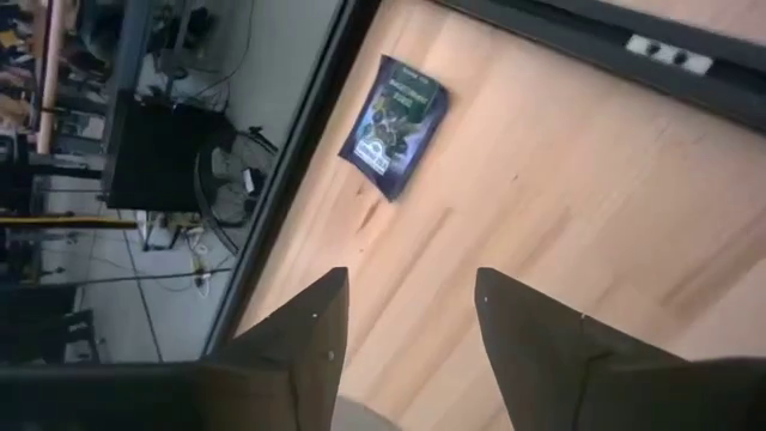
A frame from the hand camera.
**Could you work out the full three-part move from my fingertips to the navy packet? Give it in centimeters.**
Left by 0.2 centimeters, up by 2.4 centimeters, forward by 15.5 centimeters

